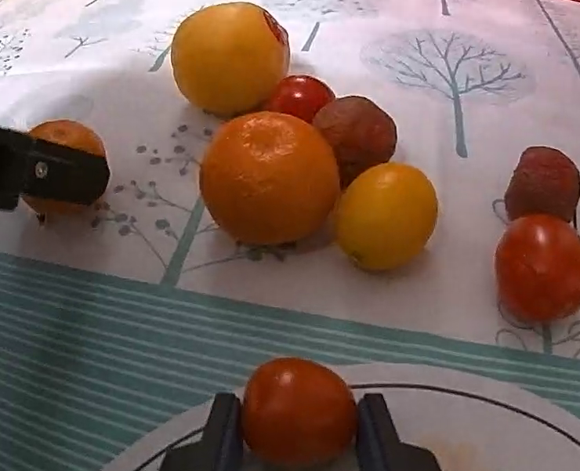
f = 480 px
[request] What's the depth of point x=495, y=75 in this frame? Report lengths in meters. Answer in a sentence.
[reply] The distance between the lens and point x=495, y=75 is 0.239 m.
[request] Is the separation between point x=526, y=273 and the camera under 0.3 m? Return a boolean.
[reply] true
